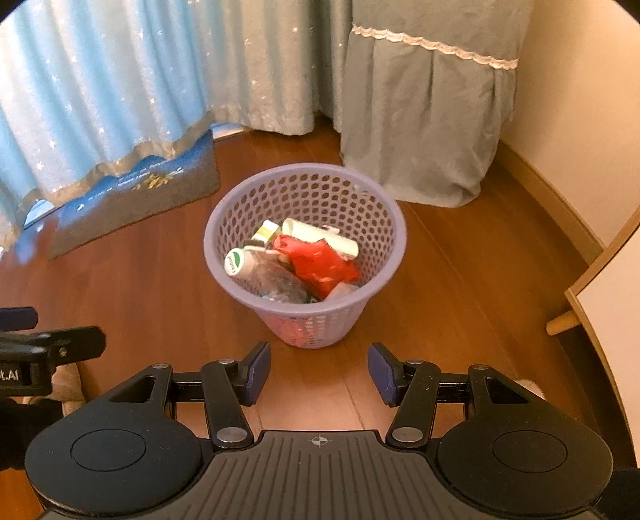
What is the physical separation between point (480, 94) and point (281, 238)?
0.426 metres

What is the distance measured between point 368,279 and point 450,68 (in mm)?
402

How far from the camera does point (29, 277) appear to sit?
66.5 centimetres

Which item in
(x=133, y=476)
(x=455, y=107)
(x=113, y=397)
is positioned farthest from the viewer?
(x=455, y=107)

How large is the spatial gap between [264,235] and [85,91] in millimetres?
648

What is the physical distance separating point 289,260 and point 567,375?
21.82 inches

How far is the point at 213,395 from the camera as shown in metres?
0.086

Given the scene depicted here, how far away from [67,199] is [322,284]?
0.825 m

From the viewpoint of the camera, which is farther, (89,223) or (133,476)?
(89,223)

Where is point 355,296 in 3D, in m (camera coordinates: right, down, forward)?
(0.057, -0.018, 0.315)

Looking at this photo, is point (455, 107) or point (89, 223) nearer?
point (455, 107)

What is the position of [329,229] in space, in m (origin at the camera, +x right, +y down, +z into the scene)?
(0.047, -0.123, 0.455)

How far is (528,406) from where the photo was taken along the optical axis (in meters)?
0.070

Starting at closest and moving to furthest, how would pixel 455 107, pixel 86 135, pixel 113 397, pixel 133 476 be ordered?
pixel 133 476, pixel 113 397, pixel 455 107, pixel 86 135

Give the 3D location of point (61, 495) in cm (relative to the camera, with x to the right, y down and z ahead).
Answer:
(-4.4, 3.4, 4.0)

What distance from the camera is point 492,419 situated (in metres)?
0.068

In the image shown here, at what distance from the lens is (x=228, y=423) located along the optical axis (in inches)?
2.85

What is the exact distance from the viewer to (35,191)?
70.4 cm

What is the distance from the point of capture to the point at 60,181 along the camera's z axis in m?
0.672

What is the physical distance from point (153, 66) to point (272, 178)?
1.723ft

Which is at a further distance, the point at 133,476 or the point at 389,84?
the point at 389,84

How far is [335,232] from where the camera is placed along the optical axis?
0.457m

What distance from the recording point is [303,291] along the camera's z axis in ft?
1.393
